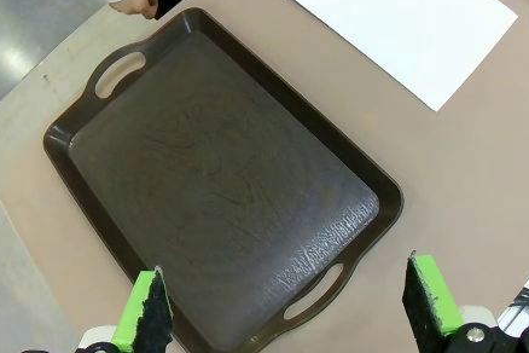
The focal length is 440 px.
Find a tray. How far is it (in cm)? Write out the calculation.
Location: (204, 172)
Edge pixels: (129, 275), (298, 94)
Size in pixels = √((298 - 129)² + (275 - 94)²) = 248 px
True size ≈ 29.1 cm
Depth = focal length × true size / size in pixels = 440 × 29.1 / 248 = 51.6 cm
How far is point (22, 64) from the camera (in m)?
1.765
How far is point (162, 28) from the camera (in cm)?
58.7
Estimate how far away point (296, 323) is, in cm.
41.7
